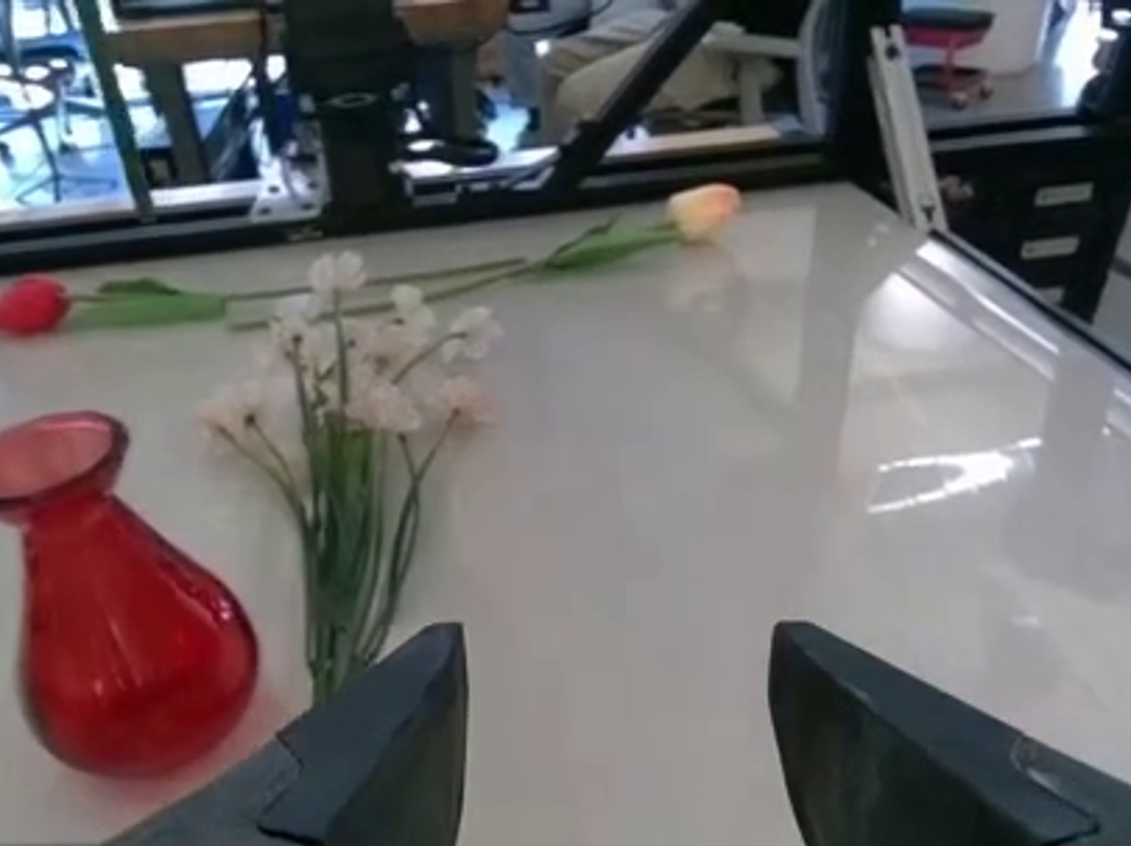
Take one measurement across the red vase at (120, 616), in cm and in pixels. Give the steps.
Actual size ≈ 10.4 cm
Edges: (56, 415), (169, 766)
Apparent size = sqrt((169 - 56)^2 + (766 - 415)^2) = 369 px
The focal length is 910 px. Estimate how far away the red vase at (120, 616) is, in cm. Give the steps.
Depth = focal length * actual size / apparent size = 910 * 10.4 / 369 = 25.6 cm
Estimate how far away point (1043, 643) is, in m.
0.298
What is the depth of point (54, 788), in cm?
27.4
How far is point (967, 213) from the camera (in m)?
0.711
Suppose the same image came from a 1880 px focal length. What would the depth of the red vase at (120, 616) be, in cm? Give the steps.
Depth = focal length * actual size / apparent size = 1880 * 10.4 / 369 = 53.0 cm
